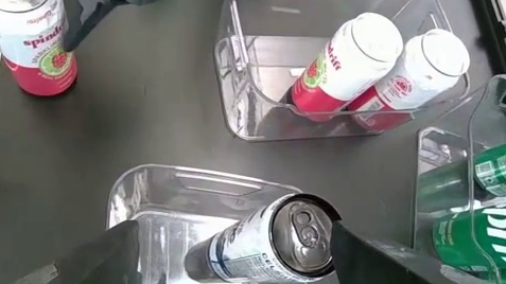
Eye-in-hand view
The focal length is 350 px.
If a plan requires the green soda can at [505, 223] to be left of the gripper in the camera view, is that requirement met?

no

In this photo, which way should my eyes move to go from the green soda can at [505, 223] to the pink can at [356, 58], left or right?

left

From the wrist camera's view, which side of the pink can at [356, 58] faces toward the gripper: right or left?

left

